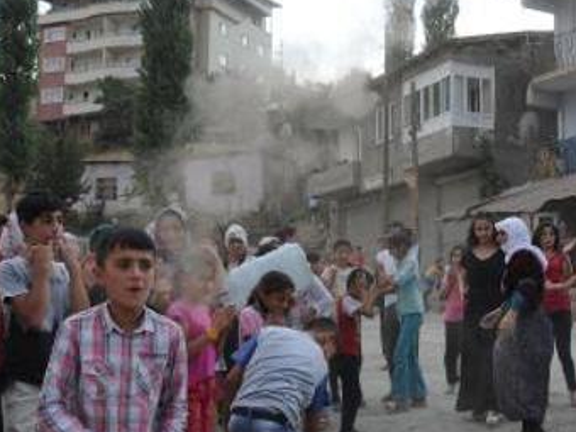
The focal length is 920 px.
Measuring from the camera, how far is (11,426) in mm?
4447

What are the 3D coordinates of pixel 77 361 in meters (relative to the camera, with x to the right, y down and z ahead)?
(-0.69, 0.48, 3.13)

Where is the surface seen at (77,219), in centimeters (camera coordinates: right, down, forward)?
(-993, 15, 4501)

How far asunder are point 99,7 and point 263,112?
30.7 metres

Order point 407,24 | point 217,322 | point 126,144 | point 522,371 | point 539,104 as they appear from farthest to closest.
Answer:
point 126,144 > point 407,24 > point 539,104 > point 522,371 > point 217,322

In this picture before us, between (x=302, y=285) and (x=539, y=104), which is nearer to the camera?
(x=302, y=285)

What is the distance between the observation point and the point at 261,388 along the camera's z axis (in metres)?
4.35

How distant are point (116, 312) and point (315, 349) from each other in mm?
1622

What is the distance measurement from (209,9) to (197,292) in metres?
59.5

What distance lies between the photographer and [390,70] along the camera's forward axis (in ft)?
103

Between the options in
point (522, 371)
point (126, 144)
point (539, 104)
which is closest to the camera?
point (522, 371)

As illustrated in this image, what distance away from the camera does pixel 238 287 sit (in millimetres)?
5725

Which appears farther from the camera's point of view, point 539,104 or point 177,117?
point 177,117

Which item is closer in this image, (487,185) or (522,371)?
(522,371)

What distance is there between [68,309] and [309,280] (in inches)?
78.6

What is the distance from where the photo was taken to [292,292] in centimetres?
488

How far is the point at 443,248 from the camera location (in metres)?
29.0

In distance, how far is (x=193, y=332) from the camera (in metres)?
5.31

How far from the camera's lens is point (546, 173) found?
24137 millimetres

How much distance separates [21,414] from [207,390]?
1177 millimetres

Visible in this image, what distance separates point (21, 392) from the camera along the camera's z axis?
14.7 ft

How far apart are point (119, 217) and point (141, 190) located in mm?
9588

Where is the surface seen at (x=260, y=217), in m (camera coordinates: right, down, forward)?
(-1.16, 0.07, 39.87)
